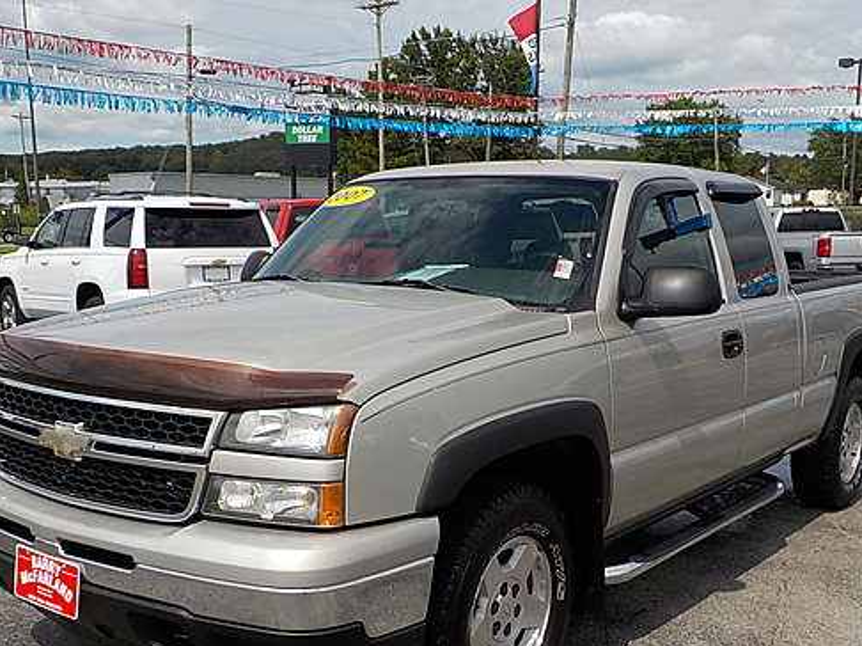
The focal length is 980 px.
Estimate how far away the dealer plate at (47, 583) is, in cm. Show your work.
Opposite edges: (13, 571), (80, 594)
Physical size ≈ 19.9 cm
Size in pixels = √((80 - 13)² + (594 - 571)²) = 71 px
Distance from the camera = focal length × physical size / size in pixels = 980 × 19.9 / 71 = 274.7 cm
